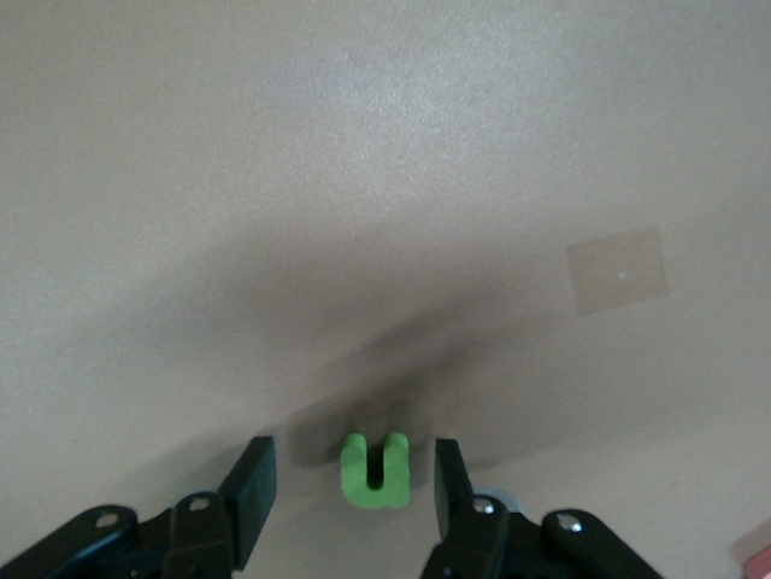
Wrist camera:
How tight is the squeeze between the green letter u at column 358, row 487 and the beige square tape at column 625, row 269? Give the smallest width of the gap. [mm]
71 mm
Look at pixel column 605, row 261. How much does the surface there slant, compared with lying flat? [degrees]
1 degree
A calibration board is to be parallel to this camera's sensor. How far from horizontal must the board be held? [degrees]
10 degrees
